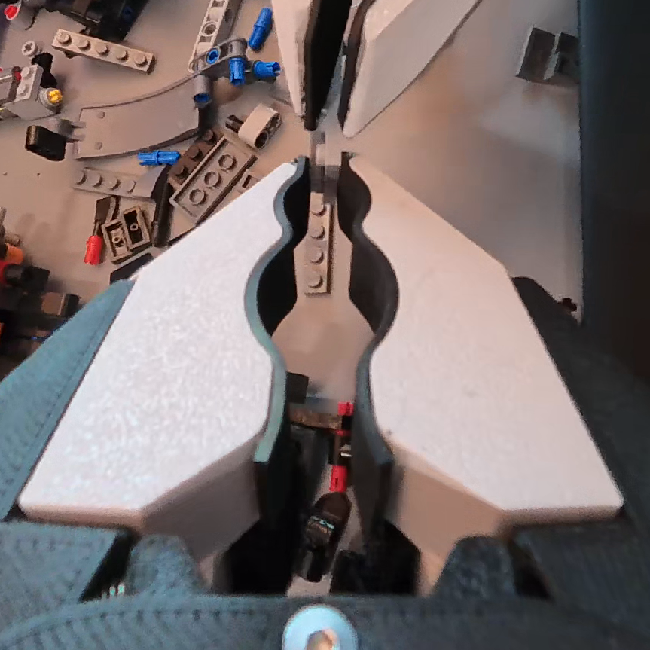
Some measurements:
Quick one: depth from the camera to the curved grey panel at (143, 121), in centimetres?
22 centimetres
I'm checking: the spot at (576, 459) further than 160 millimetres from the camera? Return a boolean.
False
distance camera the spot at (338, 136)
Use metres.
0.20 metres
